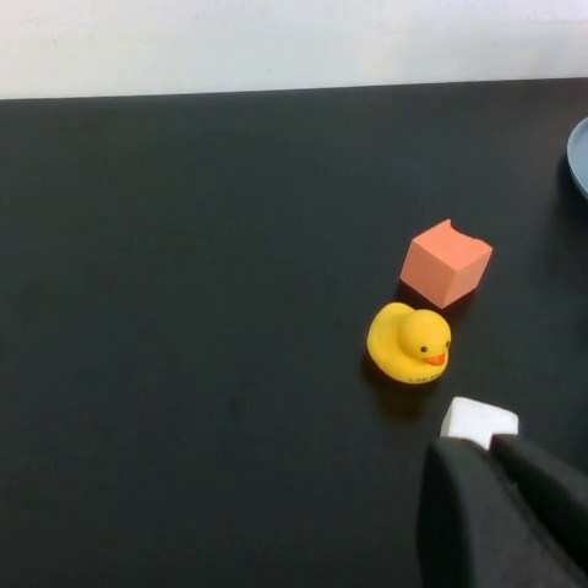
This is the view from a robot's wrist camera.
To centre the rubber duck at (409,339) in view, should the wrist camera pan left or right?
right

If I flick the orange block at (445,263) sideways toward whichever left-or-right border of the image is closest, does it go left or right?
right

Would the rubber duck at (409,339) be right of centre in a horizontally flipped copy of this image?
no

